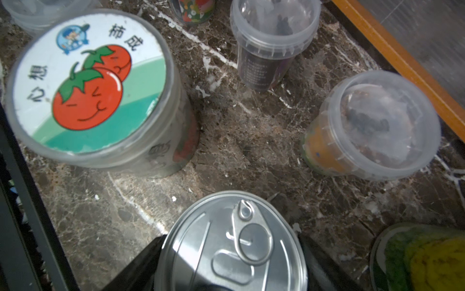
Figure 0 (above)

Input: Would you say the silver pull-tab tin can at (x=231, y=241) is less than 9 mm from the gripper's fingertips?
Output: nope
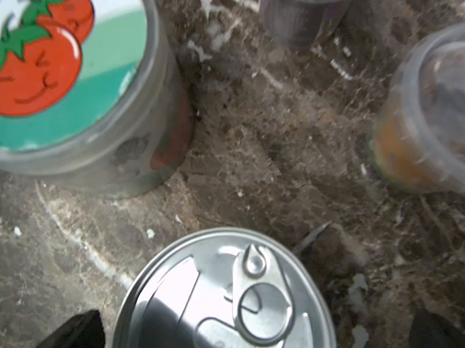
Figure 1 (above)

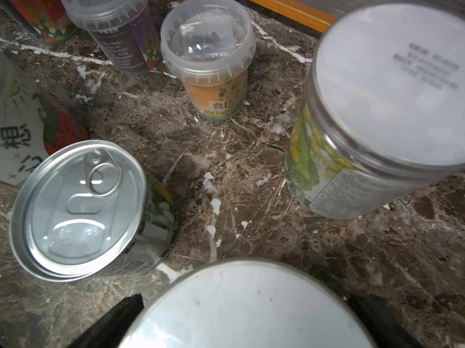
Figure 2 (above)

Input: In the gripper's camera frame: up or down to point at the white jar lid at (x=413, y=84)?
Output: up
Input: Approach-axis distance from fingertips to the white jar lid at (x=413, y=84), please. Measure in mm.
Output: 34 mm
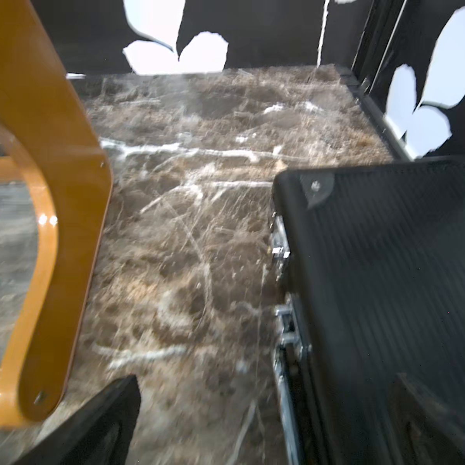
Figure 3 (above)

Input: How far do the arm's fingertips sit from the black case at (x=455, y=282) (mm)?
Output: 120 mm
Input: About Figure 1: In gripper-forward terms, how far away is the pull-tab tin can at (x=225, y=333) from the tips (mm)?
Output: 6 mm
